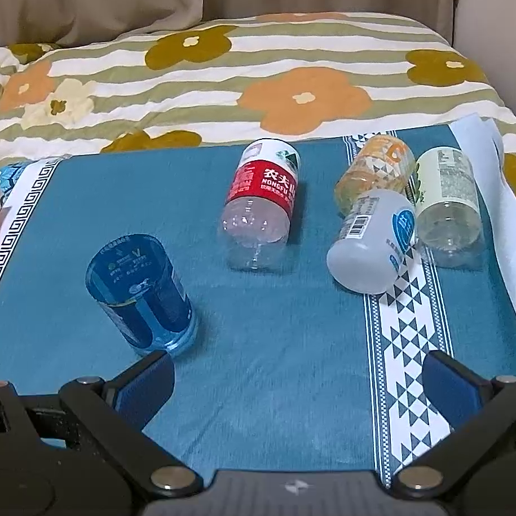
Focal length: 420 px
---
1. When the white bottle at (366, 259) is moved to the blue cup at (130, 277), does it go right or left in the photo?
Left
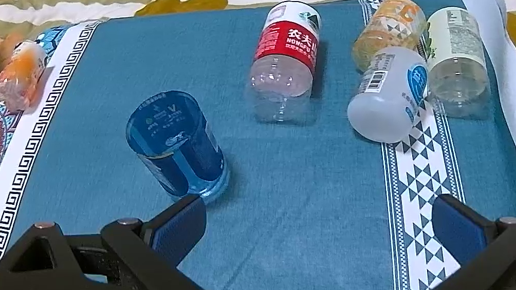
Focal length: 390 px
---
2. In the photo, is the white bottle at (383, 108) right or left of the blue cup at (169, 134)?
Right
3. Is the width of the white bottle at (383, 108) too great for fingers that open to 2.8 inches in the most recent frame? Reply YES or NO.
NO
